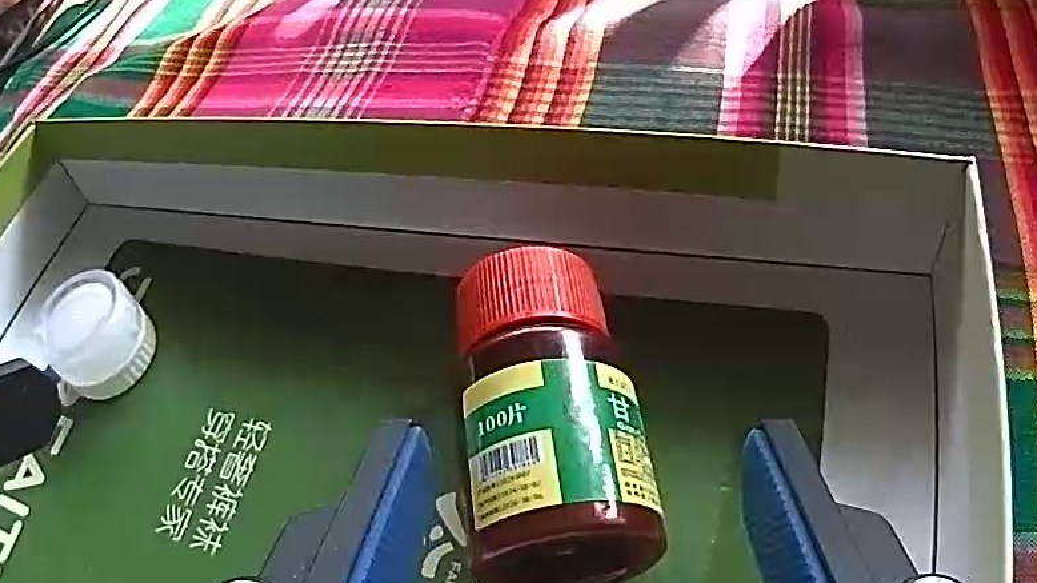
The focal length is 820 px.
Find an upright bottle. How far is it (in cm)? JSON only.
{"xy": [559, 422], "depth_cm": 12.4}
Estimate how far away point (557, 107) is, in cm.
22.4
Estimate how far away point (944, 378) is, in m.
0.15
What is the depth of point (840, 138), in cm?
20.4
